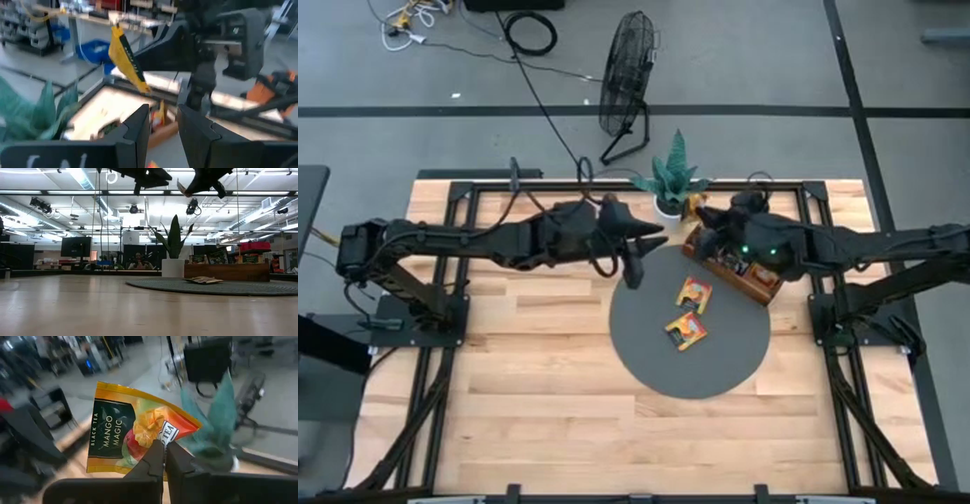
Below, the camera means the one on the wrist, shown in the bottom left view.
(1) How far does the mango tea sachet at (135, 437) lie from the point of view of this shot? [cm] Round it.
Solution: 11
(2) Answer this for the image: the spot at pixel (225, 348) closer to the camera than the spot at pixel (105, 434)? Return a boolean.
Solution: false
(3) Tell me how far into the scene the spot at pixel (262, 471) sits, measured from the camera. [cm] Round it.
Solution: 35
(4) which one is more distant the spot at pixel (75, 394) or the spot at pixel (170, 390)
Solution: spot at pixel (75, 394)
